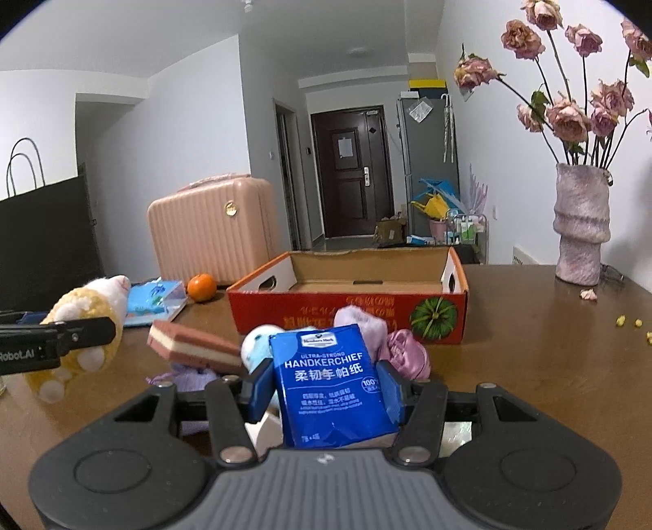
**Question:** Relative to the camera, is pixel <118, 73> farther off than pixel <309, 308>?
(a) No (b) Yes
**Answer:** (b)

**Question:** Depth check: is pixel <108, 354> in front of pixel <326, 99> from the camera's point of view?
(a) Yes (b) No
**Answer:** (a)

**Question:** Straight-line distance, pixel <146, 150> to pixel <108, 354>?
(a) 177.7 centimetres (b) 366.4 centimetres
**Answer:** (b)

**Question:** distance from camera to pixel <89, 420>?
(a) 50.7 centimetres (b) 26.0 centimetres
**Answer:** (b)

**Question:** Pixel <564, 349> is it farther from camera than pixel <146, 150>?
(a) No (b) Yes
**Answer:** (a)

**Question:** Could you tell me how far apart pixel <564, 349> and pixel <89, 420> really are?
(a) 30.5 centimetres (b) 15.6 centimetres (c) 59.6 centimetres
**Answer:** (c)

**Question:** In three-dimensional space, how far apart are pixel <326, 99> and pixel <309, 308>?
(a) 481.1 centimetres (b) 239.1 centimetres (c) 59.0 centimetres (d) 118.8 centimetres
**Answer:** (a)

